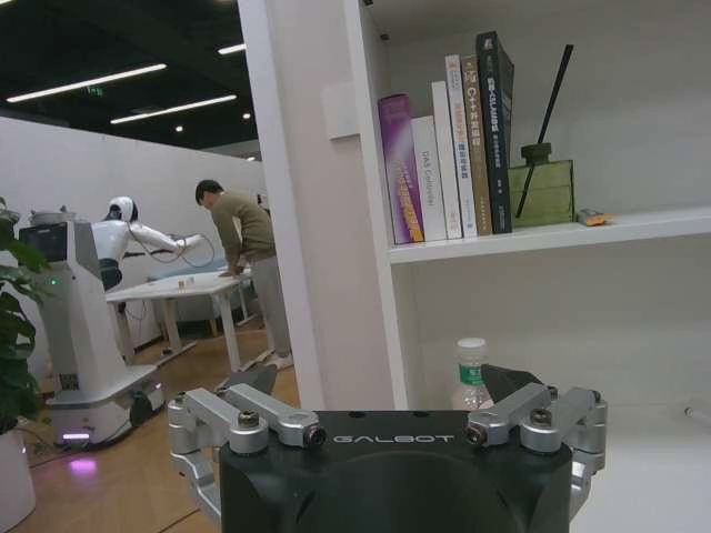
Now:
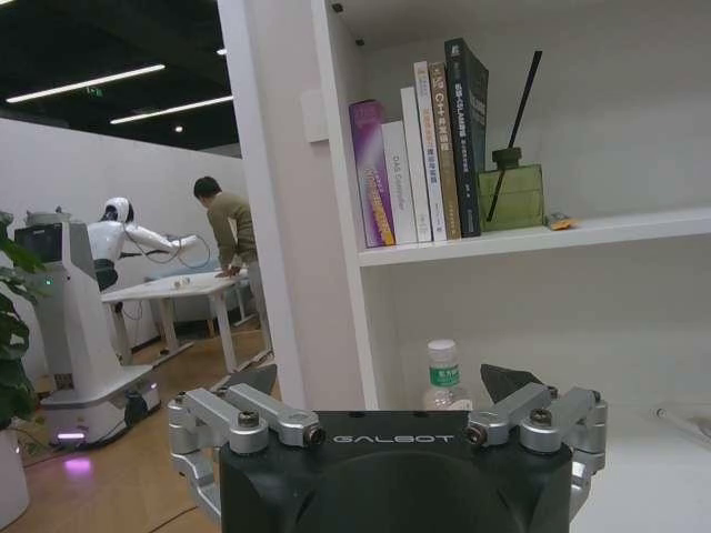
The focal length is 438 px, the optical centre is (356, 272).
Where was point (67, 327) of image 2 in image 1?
[72, 326]
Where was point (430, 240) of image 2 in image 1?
[460, 237]
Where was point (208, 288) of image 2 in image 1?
[211, 287]
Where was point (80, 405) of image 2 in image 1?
[85, 406]
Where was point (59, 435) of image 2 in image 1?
[65, 436]
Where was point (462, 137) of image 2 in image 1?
[494, 132]
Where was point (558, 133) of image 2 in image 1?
[584, 129]
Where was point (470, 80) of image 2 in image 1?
[501, 74]
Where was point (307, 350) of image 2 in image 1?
[326, 349]
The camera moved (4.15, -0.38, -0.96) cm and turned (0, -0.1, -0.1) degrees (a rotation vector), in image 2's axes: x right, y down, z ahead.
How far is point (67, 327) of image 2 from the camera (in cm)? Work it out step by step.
Match in image 1: (72, 326)
Lens distortion: small
With the camera's turn undone = (72, 326) rotated by (0, 0.1, 0.1) degrees = (73, 325)
Parallax in x = 73 - 67 = 6 px, too small to triangulate
Depth by eye ≈ 242.2 cm
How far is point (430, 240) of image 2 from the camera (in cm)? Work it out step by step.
Match in image 1: (460, 237)
Lens distortion: small
With the camera's turn undone = (460, 237) rotated by (0, 0.1, 0.1) degrees = (461, 237)
Parallax in x = 461 - 430 = 31 px
Pixels from centre = 461 - 356 = 105 px
Depth = (focal length * move right - pixels from centre * move ahead) / parallax = (438 * 4.15 - 105 * (-0.96)) / 31 = (1817.7 - (-100.8)) / 31 = 1918.5 / 31 = 61.9 cm
